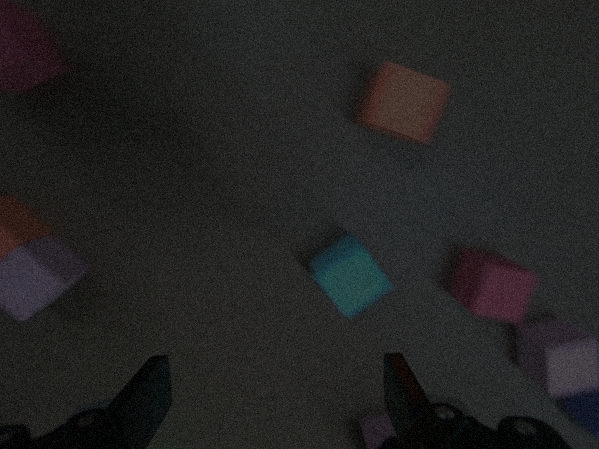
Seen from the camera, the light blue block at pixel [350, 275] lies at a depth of 38.6 cm.
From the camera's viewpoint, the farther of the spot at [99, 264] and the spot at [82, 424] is the spot at [99, 264].
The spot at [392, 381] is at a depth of 13.2 cm.
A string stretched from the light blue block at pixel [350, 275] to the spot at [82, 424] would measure 30.8 cm.
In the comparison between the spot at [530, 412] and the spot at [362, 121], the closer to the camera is the spot at [362, 121].
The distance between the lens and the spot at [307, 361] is 47.0 cm.
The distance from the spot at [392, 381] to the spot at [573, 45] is 46.0 cm.
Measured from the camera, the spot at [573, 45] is 40.1 cm away.
